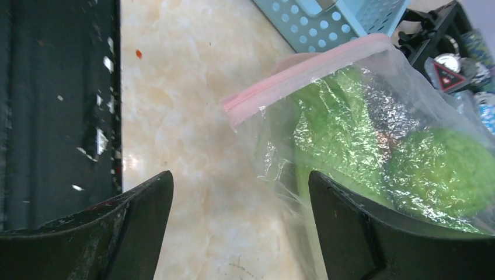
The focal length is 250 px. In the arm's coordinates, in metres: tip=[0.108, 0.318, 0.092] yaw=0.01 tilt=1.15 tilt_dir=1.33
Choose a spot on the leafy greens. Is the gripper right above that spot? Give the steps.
Leafy greens: at (449, 169)
Spot straight below the gripper: (196, 182)
Offset right in the image ≈ 0.153 m
Offset up in the image ≈ 0.008 m
Image right, in the arm's axes = (cos(yaw), sin(yaw)) = (cos(0.01), sin(0.01)) = (1.000, 0.010)
Image up, in the arm's axes = (-sin(yaw), cos(yaw)) = (-0.010, 1.000)
Move = offset right × image right + offset up × image up = 0.153 × (1.000, 0.010) + 0.008 × (-0.010, 1.000) = (0.153, 0.010) m
New position = tip + move = (0.108, 0.318) + (0.153, 0.010) = (0.261, 0.328) m
Distance to move = √(0.153² + 0.010²) = 0.153 m
Lined up (within 0.02 m)? 0.153 ≥ 0.02, so no
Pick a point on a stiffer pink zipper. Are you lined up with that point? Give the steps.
Stiffer pink zipper: at (303, 67)
Spot straight below the gripper: (196, 182)
Offset right in the image ≈ 0.040 m
Offset up in the image ≈ 0.076 m
Image right, in the arm's axes = (cos(yaw), sin(yaw)) = (cos(0.01), sin(0.01)) = (1.000, 0.010)
Image up, in the arm's axes = (-sin(yaw), cos(yaw)) = (-0.010, 1.000)
Move = offset right × image right + offset up × image up = 0.040 × (1.000, 0.010) + 0.076 × (-0.010, 1.000) = (0.039, 0.076) m
New position = tip + move = (0.108, 0.318) + (0.039, 0.076) = (0.147, 0.394) m
Distance to move = √(0.039² + 0.076²) = 0.085 m
Lined up (within 0.02 m)? 0.085 ≥ 0.02, so no
